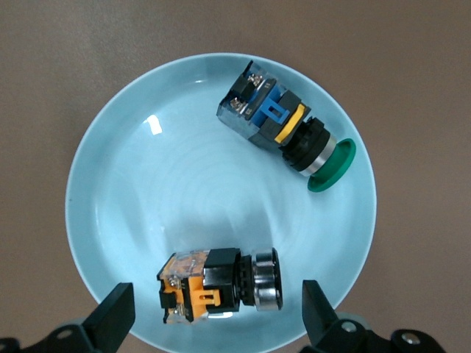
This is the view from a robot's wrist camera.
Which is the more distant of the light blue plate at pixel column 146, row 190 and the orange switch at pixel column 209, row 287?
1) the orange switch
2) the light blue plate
2
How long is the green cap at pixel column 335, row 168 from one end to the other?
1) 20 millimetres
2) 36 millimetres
2
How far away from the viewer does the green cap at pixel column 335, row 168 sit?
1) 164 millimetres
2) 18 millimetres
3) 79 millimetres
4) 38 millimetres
1
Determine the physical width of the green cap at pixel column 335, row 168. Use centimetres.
1.2 centimetres
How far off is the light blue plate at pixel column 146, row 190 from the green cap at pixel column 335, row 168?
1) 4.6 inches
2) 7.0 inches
1
